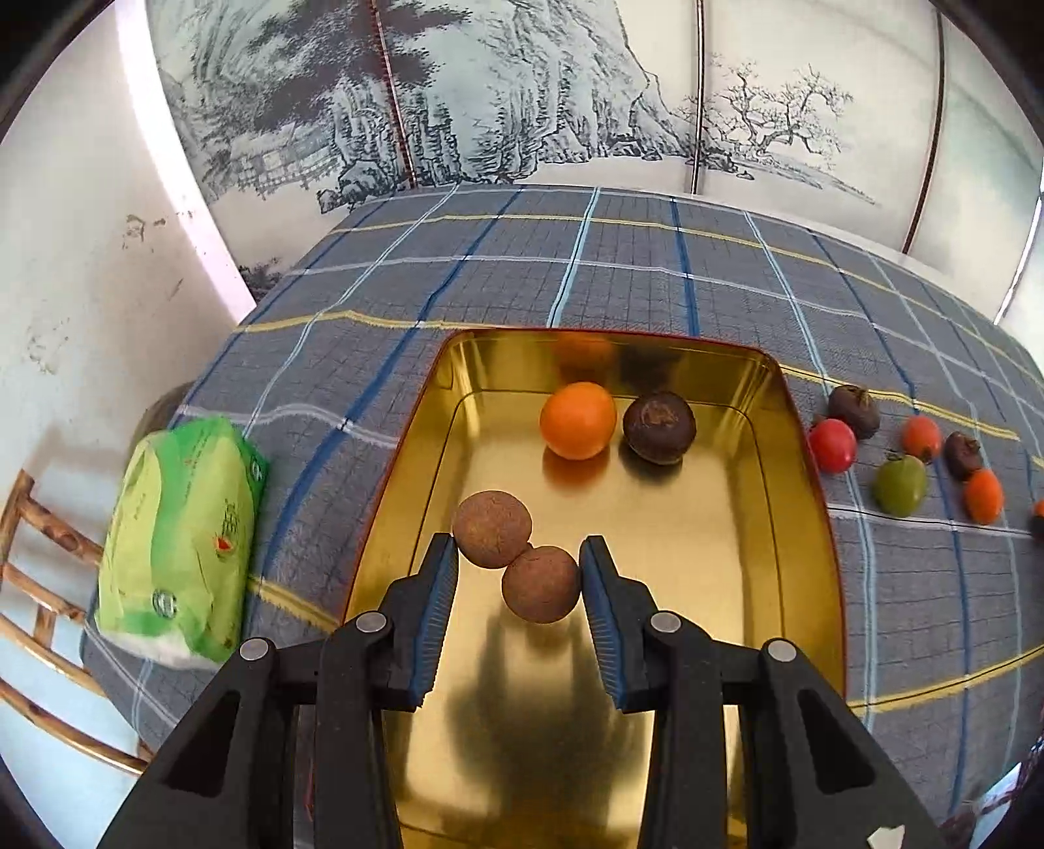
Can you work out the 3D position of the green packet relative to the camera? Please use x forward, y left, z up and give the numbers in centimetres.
(14.0, 16.3, -4.4)
